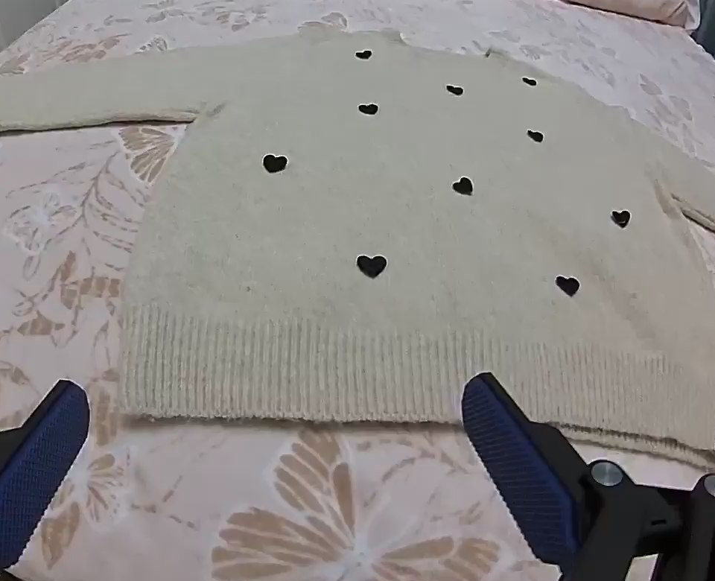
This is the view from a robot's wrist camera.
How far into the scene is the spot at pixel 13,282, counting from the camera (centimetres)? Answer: 26.4 centimetres
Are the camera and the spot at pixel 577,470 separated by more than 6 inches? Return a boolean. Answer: false
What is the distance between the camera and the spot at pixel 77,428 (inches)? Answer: 3.6 inches
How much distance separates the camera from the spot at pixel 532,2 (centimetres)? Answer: 87.7 centimetres
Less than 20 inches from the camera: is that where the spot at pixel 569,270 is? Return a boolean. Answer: true
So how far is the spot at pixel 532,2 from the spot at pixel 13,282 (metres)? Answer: 1.133 metres
